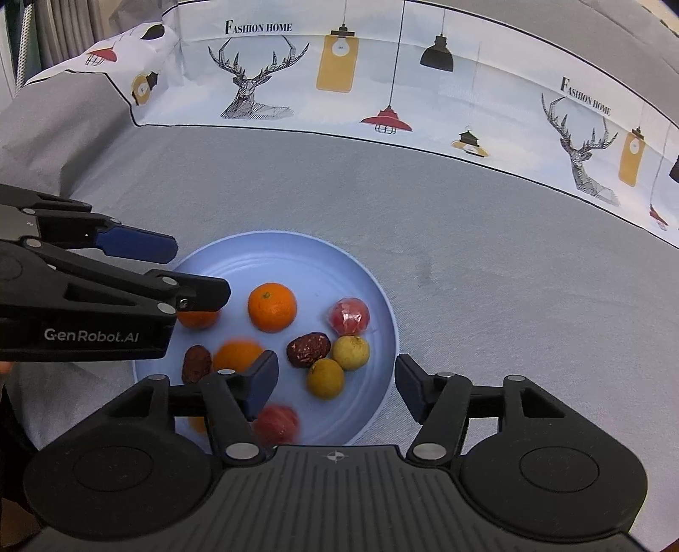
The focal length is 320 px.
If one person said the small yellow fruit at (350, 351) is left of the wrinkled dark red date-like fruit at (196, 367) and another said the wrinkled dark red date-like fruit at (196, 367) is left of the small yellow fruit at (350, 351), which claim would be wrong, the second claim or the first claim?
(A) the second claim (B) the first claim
B
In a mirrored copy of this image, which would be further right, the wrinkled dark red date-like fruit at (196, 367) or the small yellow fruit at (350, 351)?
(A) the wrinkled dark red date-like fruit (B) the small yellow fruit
A
